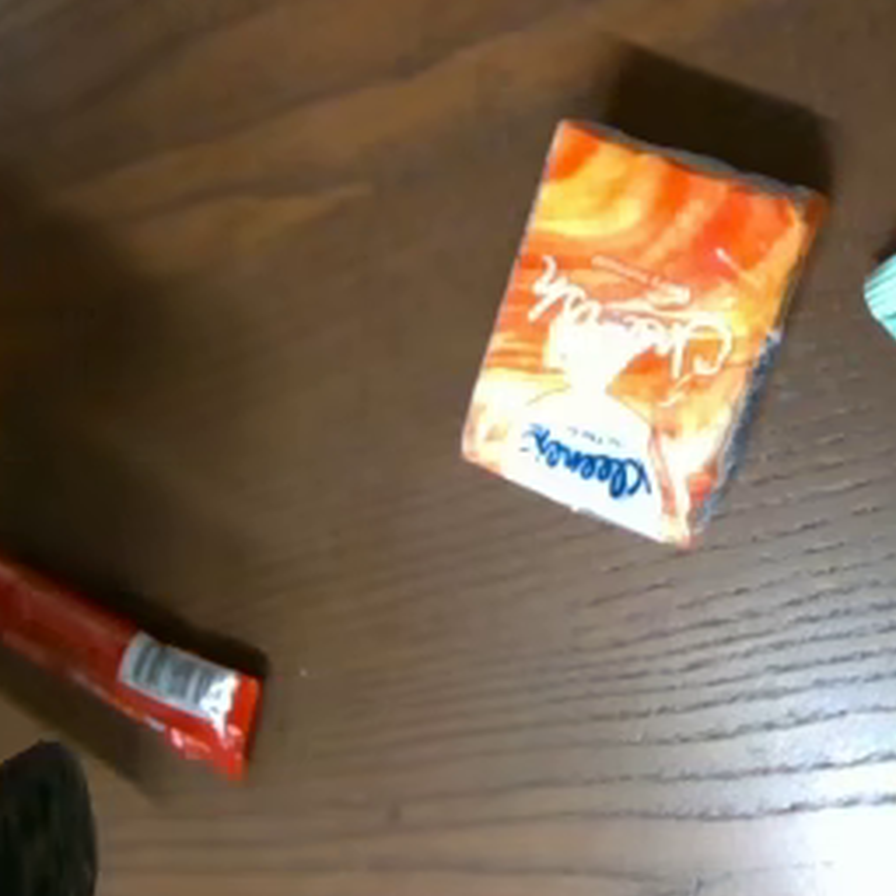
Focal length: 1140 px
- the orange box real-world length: 7.3 centimetres.
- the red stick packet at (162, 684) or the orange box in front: The orange box.
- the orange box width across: 5.1 centimetres.
